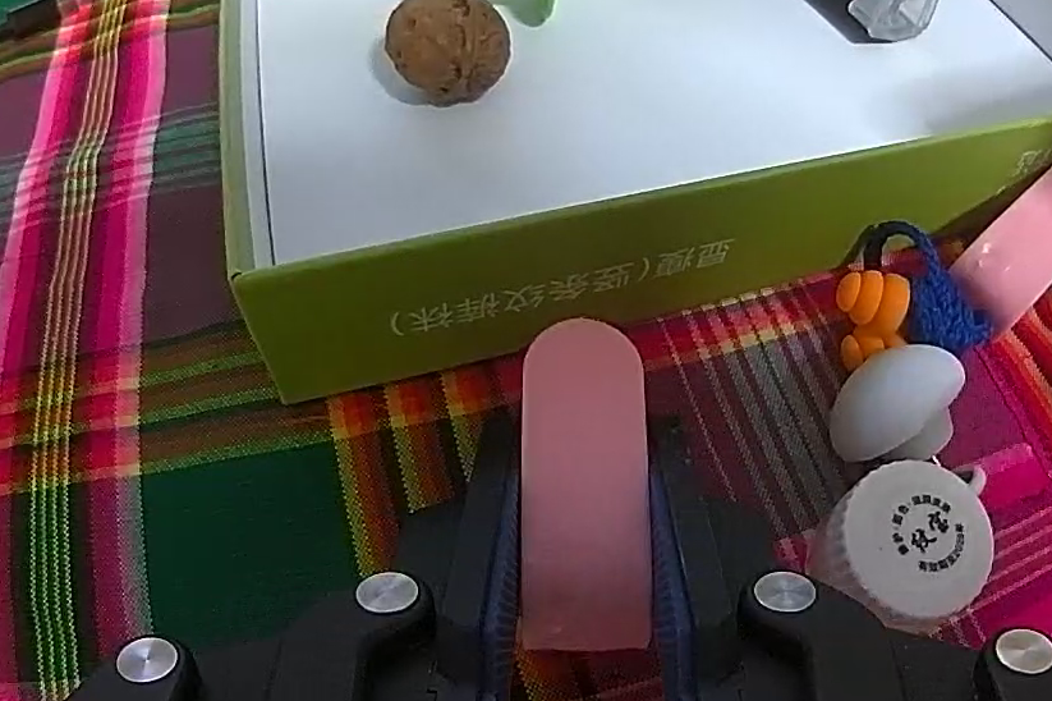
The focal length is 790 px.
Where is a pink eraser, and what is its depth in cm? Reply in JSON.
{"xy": [583, 598], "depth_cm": 9.4}
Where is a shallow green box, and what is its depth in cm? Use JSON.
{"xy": [335, 170], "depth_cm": 16.3}
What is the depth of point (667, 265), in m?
0.131
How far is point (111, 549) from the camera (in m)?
0.108
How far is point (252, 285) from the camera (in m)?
0.101
